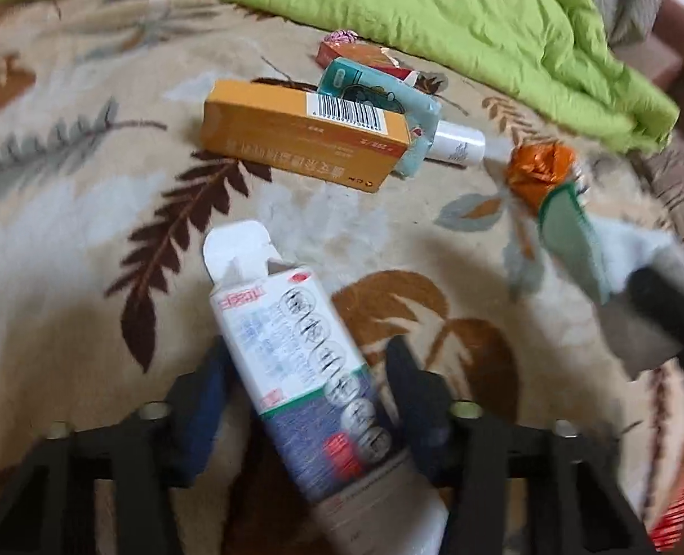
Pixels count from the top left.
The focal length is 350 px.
Query: What's the distance to the leaf-print blanket at (x=31, y=245) from the camera position in cm? A rough figure will do.
Result: 11 centimetres
Query: Please tell me the depth of the white medicine box at (x=302, y=358) as seen from the camera. Give it in cm. A rough figure will do.
Result: 10 centimetres
Query: From the white bottle at (x=457, y=144), how far is the teal packet at (x=369, y=96) in cm? A rough figure will do.
Result: 8 centimetres
Query: Depth reading at the orange box at (x=307, y=135) in cm? A rough figure will do.
Result: 16 centimetres
Query: Roughly how far is the crumpled orange wrapper at (x=538, y=169) from the orange box at (x=307, y=135) in the actual scene in cm? A rough figure will do.
Result: 19 centimetres
